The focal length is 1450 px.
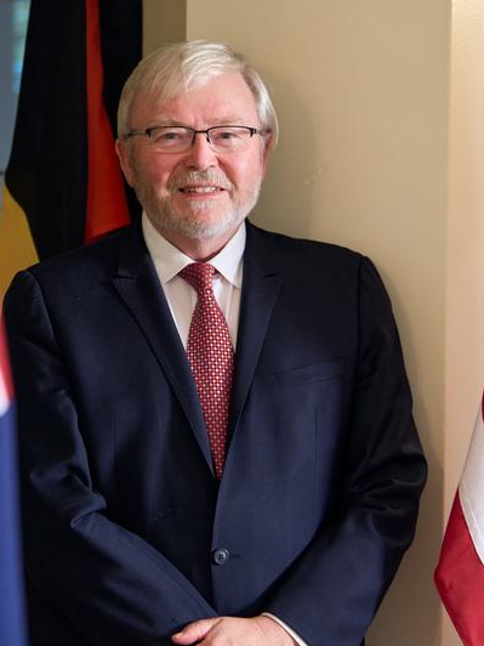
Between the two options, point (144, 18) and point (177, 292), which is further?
point (144, 18)

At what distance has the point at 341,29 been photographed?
261 centimetres

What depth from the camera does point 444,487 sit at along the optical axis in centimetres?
248

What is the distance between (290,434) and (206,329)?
0.22m

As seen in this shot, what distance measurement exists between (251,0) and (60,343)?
80cm

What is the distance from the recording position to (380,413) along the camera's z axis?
2.36 meters

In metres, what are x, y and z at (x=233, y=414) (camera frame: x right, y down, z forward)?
(-0.01, 0.15, 2.30)

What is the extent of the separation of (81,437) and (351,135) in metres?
0.75

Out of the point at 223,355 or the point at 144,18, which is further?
the point at 144,18

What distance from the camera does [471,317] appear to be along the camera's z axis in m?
2.56

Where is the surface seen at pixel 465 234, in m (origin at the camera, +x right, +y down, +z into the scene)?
(0.39, -0.15, 2.53)

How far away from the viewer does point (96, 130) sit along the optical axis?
2997mm

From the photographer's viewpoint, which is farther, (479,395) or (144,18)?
(144,18)

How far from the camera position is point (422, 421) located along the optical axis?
8.20 ft

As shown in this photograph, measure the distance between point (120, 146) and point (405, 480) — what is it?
0.76 m

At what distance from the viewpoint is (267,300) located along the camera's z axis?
2.39 metres

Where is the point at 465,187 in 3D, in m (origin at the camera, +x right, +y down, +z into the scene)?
(0.39, -0.24, 2.52)

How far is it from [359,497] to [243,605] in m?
0.26

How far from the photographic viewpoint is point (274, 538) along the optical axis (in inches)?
89.3

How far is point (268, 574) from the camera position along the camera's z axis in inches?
88.9

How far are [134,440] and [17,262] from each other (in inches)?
34.7
